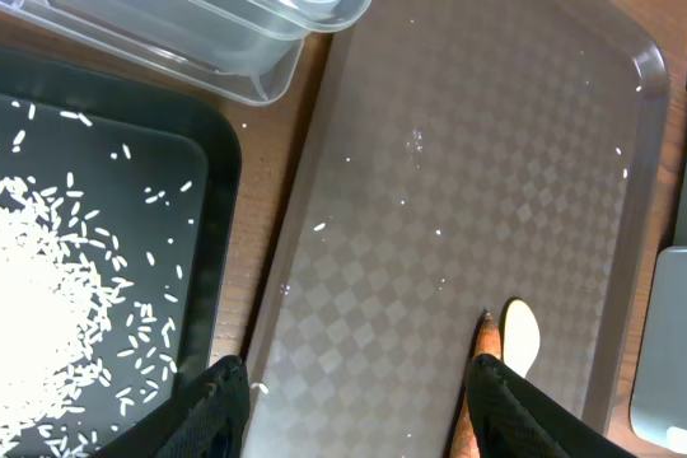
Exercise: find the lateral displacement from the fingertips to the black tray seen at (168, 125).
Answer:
It's 3.5 inches to the left.
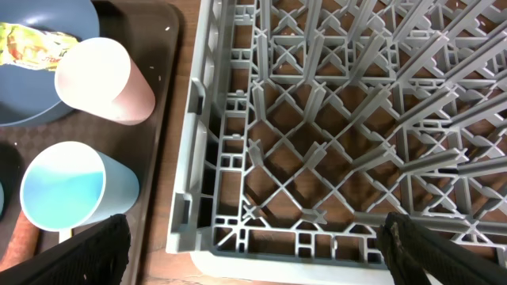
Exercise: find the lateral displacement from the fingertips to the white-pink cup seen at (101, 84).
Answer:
It's 6.3 inches to the left.
